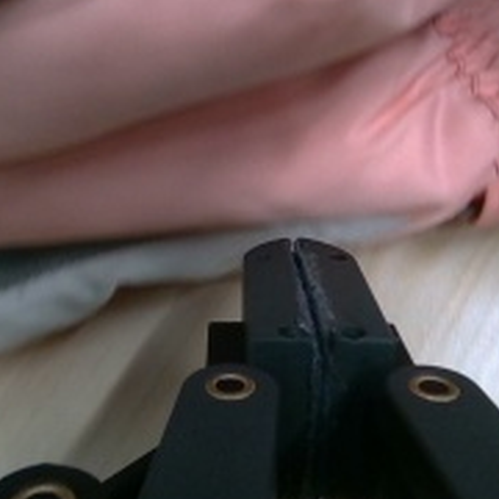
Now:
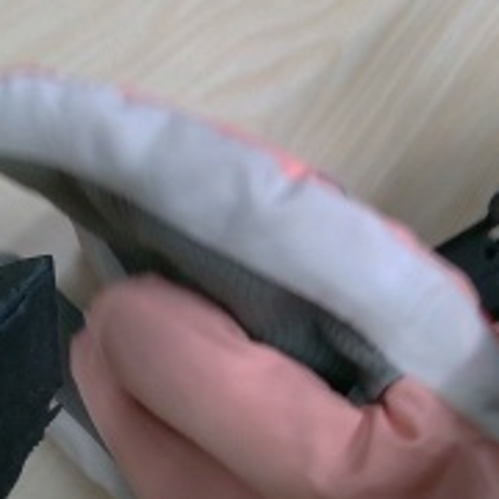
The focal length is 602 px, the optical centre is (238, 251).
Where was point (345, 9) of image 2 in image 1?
out of view
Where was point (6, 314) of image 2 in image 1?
on the gripper
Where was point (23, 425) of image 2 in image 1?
on the gripper
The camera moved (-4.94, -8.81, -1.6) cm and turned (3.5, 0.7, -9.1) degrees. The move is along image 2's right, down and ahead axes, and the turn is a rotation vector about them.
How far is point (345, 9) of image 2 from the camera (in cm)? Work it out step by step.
Same point in image 1: out of view, so can't triangulate
Estimated depth ≈ 26.1 cm
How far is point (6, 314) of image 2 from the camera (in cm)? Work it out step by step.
Same point in image 1: it moves with the camera, so can't triangulate
Estimated depth ≈ 7.7 cm
